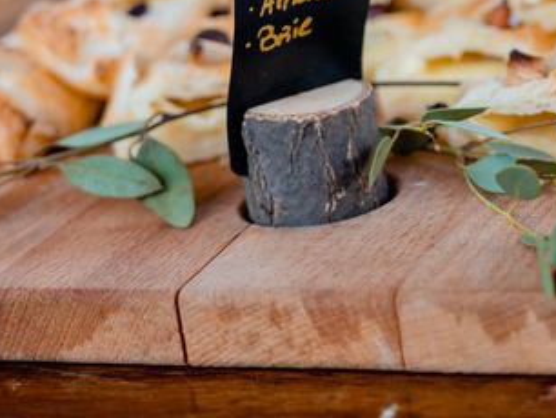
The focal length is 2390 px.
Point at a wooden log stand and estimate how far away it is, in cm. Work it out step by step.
Position in the image: (313, 157)
Edges: (258, 222), (369, 86)
Size in the image = √((369 − 258)² + (222 − 86)²) = 176 px
Physical size ≈ 5.7 cm
Distance from the camera = focal length × physical size ÷ size in the image = 2390 × 5.7 ÷ 176 = 77.4 cm
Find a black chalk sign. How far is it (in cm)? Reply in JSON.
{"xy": [297, 15], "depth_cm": 79.3}
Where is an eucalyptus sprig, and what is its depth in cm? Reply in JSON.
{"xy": [544, 173], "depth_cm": 77.9}
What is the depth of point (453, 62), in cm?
85.8
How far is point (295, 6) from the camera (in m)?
0.792
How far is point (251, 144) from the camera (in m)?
0.780
